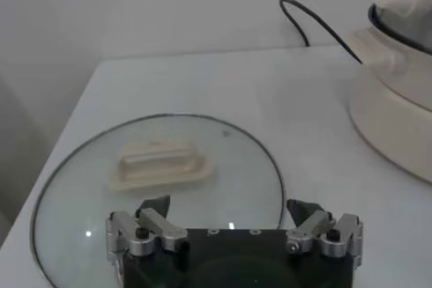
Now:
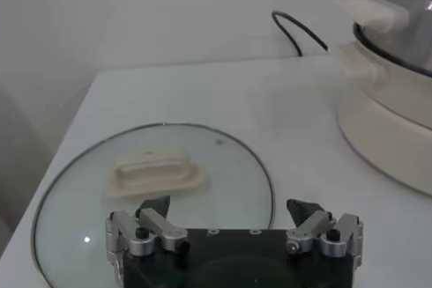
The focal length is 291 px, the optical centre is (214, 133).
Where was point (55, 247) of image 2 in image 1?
[56, 242]
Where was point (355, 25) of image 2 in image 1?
[372, 9]
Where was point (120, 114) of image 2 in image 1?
[122, 104]
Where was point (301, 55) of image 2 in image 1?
[308, 46]
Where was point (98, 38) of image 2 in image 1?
[99, 26]
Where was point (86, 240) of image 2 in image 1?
[88, 234]
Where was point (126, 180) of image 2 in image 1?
[130, 172]
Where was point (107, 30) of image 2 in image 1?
[108, 18]
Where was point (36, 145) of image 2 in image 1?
[36, 138]
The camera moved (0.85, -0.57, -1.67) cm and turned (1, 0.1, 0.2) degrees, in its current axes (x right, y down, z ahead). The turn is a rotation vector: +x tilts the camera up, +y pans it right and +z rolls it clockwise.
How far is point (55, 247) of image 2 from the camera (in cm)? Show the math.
Same point in image 1: (56, 242)
Lens distortion: small
With the camera's turn undone = (56, 242) rotated by (-1, -0.1, -0.2) degrees = (55, 248)
Disparity in y = 248 - 247 = 1 px, too small to triangulate
Estimated depth ≈ 30.3 cm
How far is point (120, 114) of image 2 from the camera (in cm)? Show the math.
Same point in image 1: (122, 104)
Lens distortion: small
With the camera's turn undone = (122, 104) rotated by (-1, -0.1, -0.2) degrees = (121, 109)
Disparity in y = 109 - 114 = -5 px, too small to triangulate
Estimated depth ≈ 50.7 cm
